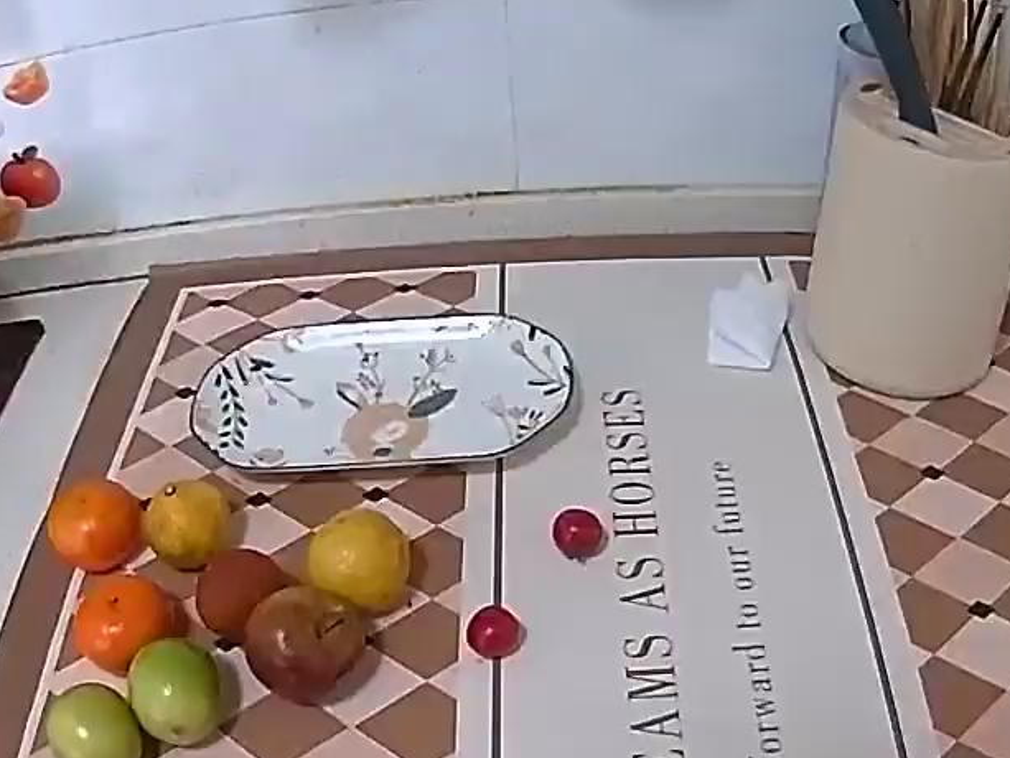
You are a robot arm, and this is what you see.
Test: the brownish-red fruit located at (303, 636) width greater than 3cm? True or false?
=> True.
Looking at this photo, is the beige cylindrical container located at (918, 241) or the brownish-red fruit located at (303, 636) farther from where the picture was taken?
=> The beige cylindrical container.
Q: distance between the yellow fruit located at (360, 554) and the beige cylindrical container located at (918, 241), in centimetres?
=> 42.2cm.
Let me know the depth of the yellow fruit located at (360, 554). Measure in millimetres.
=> 594mm.
